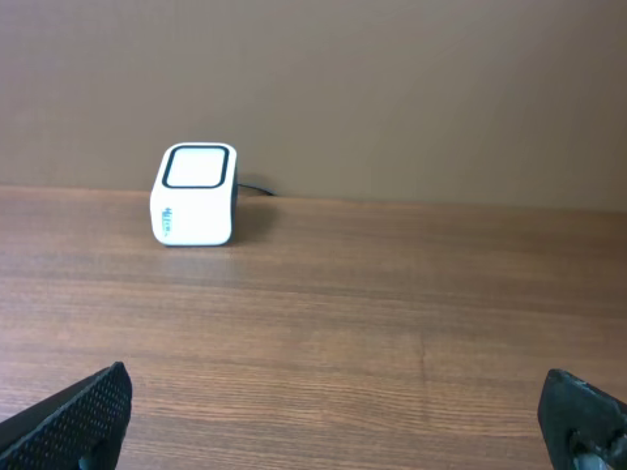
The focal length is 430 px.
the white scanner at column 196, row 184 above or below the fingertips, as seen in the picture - Above.
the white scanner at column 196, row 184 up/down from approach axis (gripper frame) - 3.2 in down.
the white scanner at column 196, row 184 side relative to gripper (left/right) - Left.
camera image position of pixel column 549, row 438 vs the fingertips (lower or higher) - Lower.
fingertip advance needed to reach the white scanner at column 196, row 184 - 15.6 in.
